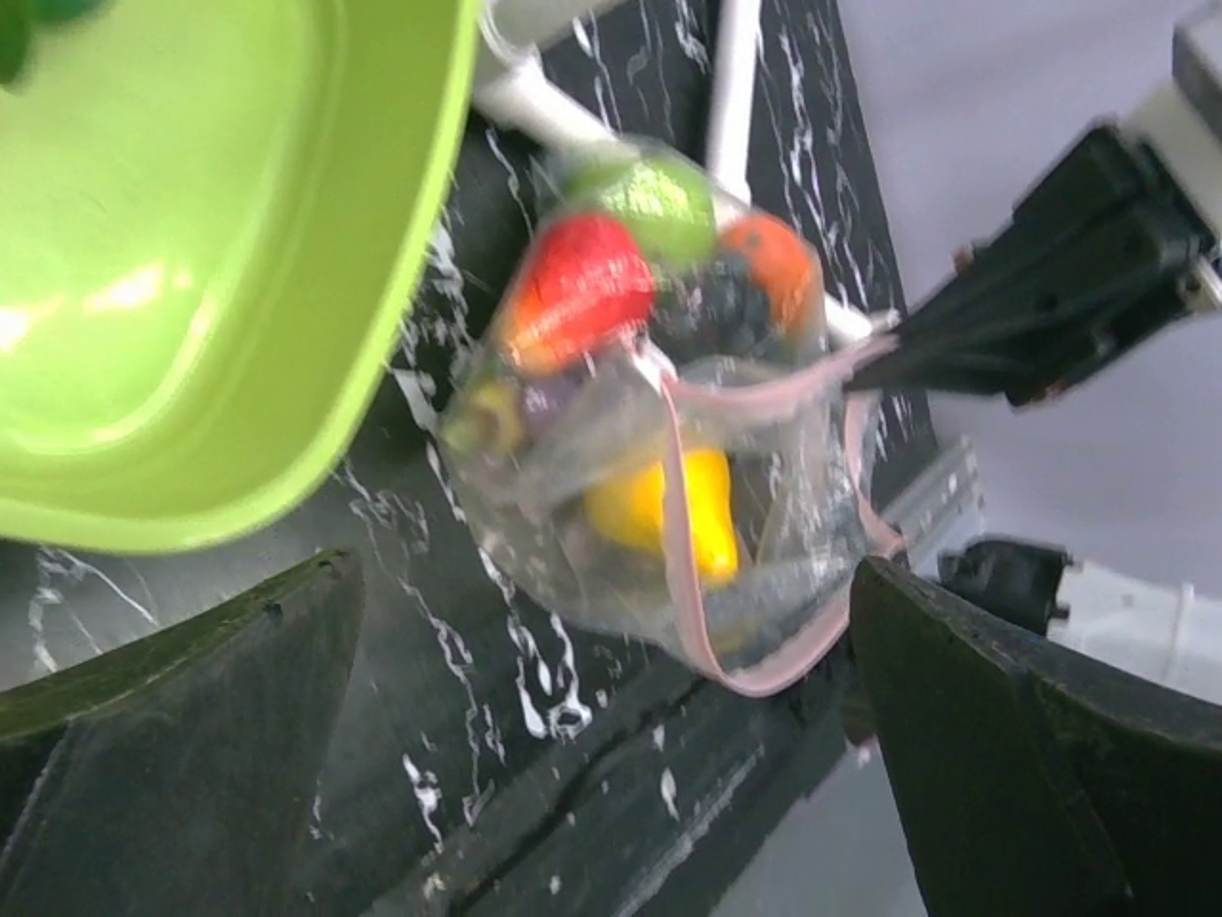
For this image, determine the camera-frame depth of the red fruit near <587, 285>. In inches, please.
13.2 inches.

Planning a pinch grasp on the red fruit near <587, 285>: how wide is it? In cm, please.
5.0 centimetres.

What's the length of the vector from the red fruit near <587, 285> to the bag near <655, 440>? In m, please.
0.091 metres.

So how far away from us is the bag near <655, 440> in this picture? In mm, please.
277 millimetres.

